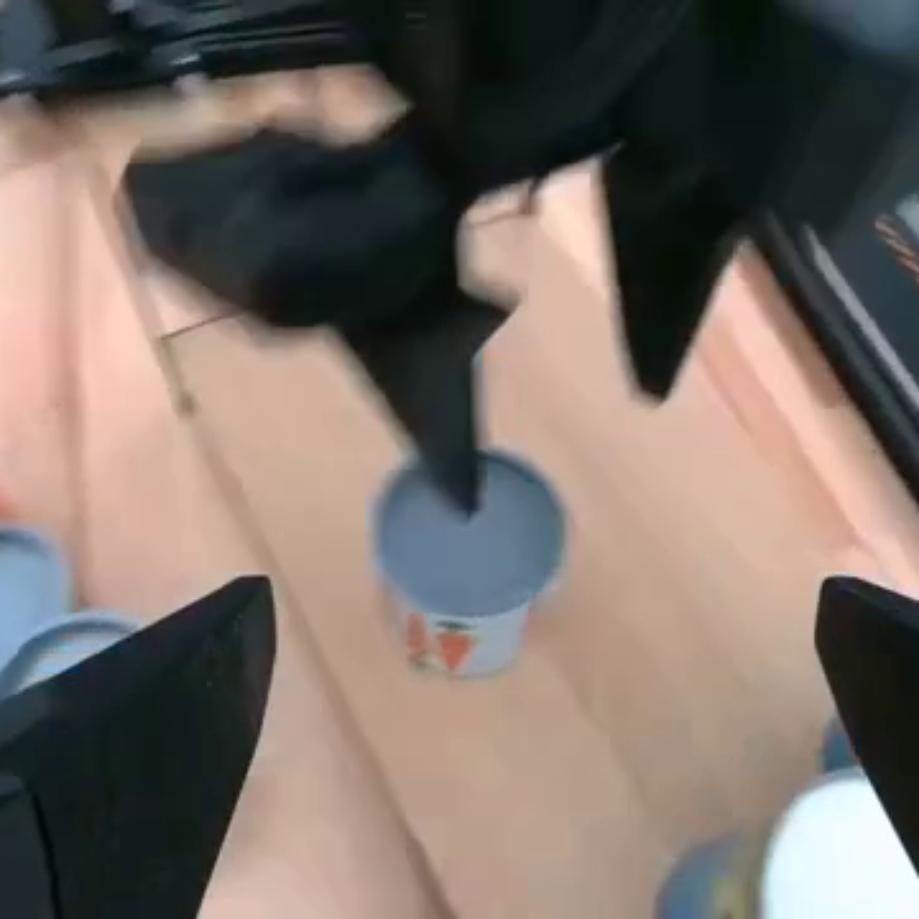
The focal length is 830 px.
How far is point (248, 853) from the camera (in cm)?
30.6
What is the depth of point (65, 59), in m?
0.53
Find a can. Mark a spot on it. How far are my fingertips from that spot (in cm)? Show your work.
Where the fingertips would meet: at (562, 606), depth ≈ 10.9 cm
Can: at (468, 562), depth ≈ 27.2 cm
Ahead = object depth − fingertip depth = 27.2 − 10.9 = 16.3 cm
Right of the fingertips ≈ -1.5 cm
Down from the fingertips ≈ 1.3 cm
Total distance = √(ahead² + right² + down²) = √(16.3² + (-1.5)² + 1.3²) = 16.4 cm
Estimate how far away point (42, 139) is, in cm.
52.0
